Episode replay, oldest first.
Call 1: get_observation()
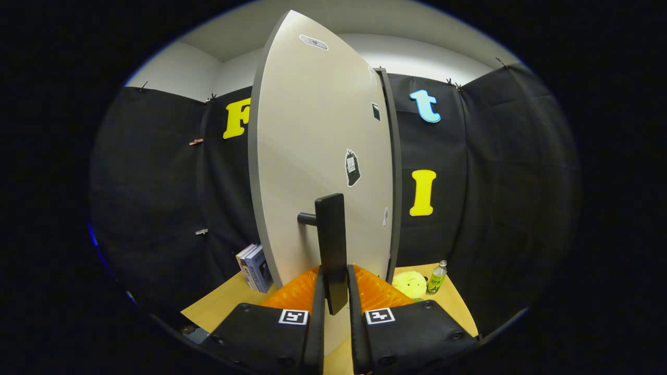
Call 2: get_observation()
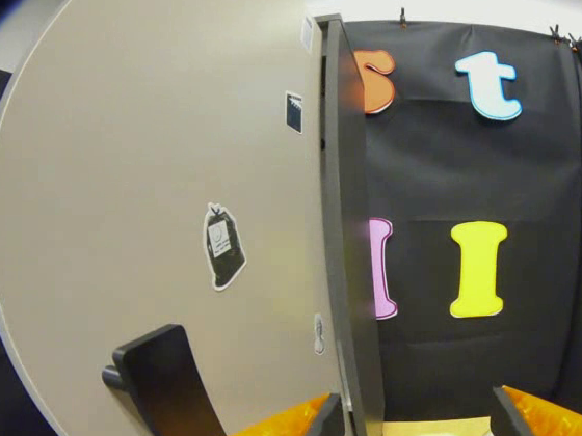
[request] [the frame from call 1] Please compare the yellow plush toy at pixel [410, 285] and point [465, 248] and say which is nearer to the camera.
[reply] the yellow plush toy at pixel [410, 285]
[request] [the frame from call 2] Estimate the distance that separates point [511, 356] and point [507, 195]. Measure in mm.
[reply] 563 millimetres
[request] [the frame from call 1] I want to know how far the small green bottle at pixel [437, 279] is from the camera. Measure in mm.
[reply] 518 millimetres
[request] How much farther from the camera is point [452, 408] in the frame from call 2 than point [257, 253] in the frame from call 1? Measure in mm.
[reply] 212 millimetres
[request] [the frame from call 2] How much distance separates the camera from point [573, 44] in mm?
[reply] 704 millimetres
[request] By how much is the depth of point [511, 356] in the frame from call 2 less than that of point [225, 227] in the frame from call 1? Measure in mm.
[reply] 140 millimetres
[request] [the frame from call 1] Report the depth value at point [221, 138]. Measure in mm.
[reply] 843 millimetres
